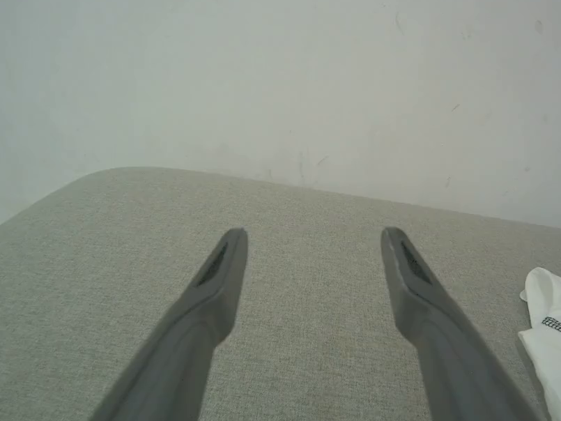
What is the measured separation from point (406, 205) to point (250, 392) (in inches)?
12.86

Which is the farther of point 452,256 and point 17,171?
point 17,171

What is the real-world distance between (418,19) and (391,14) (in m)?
0.04

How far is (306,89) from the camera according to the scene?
0.56 meters

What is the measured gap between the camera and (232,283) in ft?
0.30

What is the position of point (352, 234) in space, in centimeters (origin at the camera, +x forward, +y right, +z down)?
(37.1, 7.8, 2.7)

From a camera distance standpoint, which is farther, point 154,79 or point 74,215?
point 154,79

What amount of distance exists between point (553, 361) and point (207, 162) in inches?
23.43

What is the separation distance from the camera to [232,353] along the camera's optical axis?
0.786 ft

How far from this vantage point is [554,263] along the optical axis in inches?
13.51

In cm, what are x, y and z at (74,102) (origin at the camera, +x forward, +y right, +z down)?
(67.1, -38.0, -20.0)

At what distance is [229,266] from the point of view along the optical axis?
0.09m

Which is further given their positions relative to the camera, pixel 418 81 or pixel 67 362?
pixel 418 81

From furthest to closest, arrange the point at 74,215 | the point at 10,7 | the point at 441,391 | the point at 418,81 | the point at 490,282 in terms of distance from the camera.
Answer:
the point at 10,7 > the point at 418,81 > the point at 74,215 > the point at 490,282 > the point at 441,391

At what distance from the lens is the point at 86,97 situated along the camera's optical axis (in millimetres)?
659

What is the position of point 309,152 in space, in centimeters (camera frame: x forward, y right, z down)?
(61.8, 5.1, -10.4)

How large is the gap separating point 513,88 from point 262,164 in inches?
17.49

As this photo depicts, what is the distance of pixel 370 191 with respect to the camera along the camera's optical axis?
2.055 ft

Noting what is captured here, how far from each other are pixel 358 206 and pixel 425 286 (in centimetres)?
36.9

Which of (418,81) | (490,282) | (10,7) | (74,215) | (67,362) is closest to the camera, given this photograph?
(67,362)

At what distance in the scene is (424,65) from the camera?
0.50 m

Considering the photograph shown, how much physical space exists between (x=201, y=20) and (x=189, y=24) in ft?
0.07

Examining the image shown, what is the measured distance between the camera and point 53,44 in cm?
62.1
